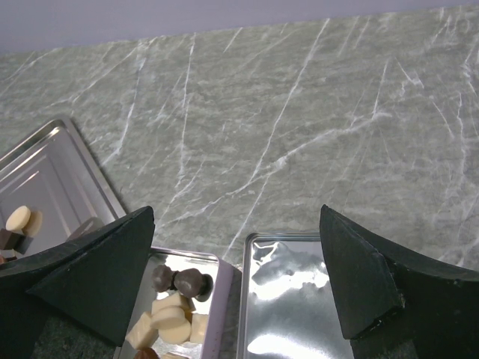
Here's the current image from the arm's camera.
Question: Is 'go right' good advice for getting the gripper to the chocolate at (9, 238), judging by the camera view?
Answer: no

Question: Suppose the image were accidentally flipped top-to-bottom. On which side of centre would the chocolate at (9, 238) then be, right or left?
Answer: left

